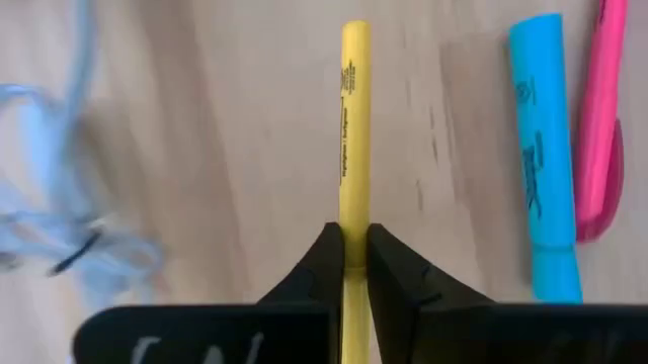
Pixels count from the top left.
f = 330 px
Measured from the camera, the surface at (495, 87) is 0.141 m away.
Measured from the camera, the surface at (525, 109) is 0.128 m away.
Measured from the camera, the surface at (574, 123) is 0.138 m away.
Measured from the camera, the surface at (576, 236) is 0.137 m away.
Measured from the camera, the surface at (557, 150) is 0.125 m away.
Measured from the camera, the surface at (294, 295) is 0.062 m away.
